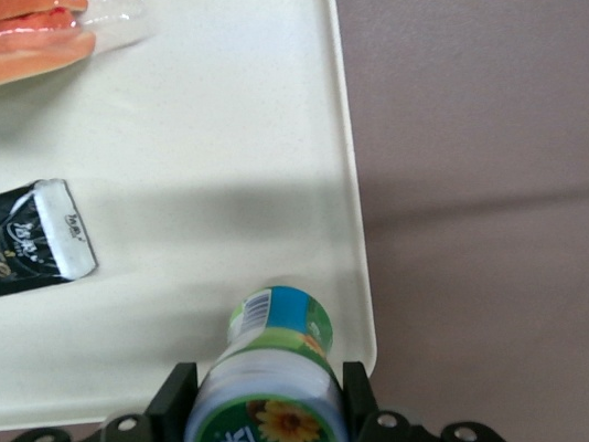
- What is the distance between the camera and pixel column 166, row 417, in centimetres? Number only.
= 11
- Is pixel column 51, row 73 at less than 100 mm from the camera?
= no
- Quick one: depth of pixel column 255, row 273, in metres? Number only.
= 0.24
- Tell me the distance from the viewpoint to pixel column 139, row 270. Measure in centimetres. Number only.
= 25
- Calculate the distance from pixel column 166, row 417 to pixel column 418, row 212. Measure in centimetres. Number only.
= 16
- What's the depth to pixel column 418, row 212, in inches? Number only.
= 9
